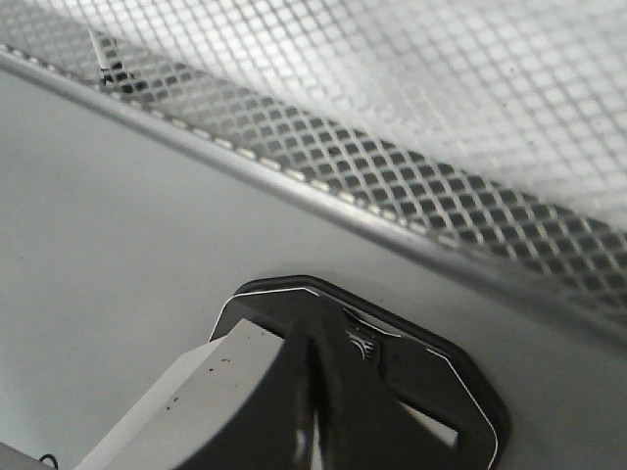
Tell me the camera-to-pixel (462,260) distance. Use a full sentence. From where the picture was taken, pixel (462,260) is about 21.8 cm away.
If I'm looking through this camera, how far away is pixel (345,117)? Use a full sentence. Pixel (345,117) lies at roughly 19.7 cm from the camera.
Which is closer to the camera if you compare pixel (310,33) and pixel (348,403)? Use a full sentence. In the depth comparison of pixel (310,33) and pixel (348,403), the closer one is pixel (348,403).
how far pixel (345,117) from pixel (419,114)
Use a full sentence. Measured point to point, pixel (345,117) and pixel (419,114) are 3.0 cm apart.
